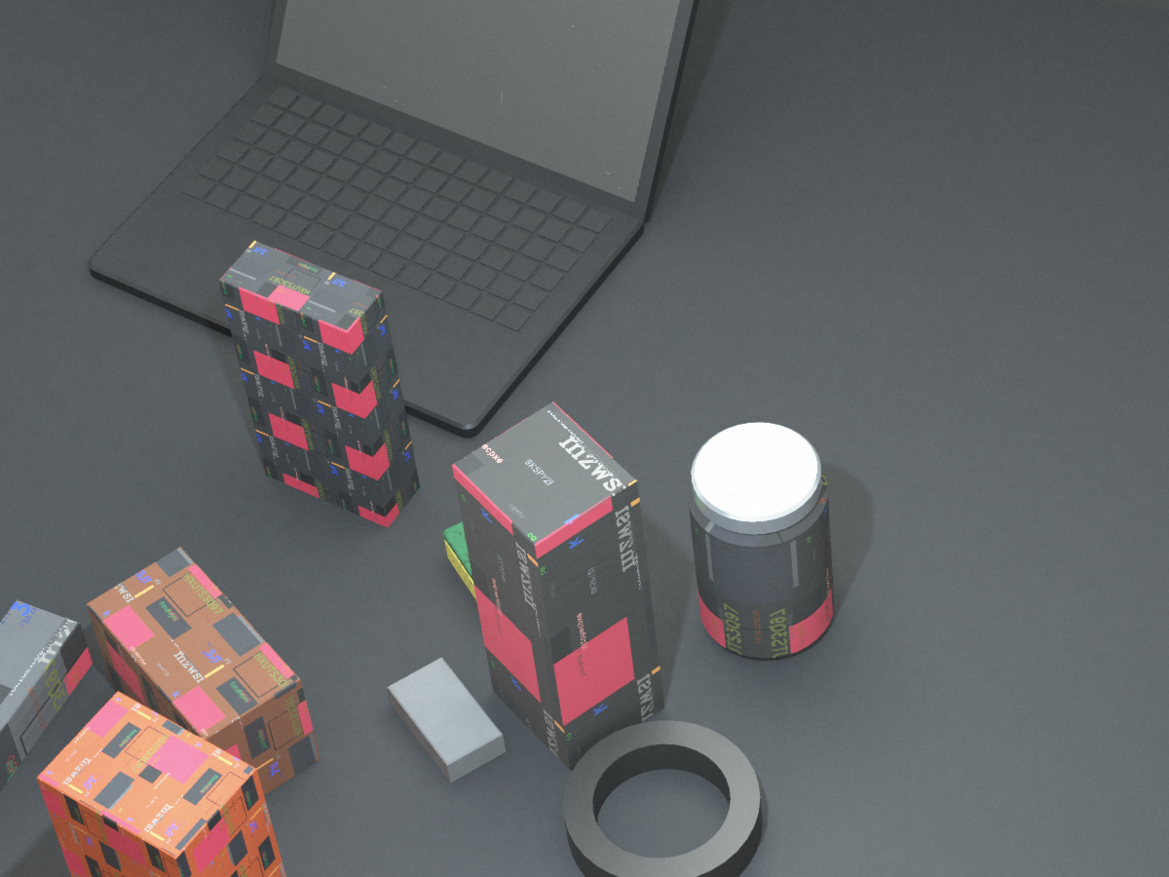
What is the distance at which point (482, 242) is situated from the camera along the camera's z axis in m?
2.248

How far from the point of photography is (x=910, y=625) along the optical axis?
2.035m

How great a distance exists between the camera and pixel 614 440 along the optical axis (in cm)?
214.7

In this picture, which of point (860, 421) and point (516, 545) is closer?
point (516, 545)

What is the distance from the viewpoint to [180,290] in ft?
7.367

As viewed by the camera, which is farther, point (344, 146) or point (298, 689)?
point (344, 146)

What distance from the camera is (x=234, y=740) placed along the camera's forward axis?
194.7 centimetres

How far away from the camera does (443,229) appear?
2.259 metres

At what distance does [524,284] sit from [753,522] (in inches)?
13.67

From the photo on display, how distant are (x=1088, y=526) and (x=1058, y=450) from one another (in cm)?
6.1

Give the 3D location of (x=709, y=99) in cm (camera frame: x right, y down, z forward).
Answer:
(8.3, -22.3, 233.3)

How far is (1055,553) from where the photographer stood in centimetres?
205.9

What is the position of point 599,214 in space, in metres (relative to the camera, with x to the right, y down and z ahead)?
(0.010, -0.143, 2.255)

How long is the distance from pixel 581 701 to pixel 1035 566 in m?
0.292

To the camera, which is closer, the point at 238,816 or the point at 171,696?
the point at 238,816

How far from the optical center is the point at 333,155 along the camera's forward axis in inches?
91.08

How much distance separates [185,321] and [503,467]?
436 millimetres
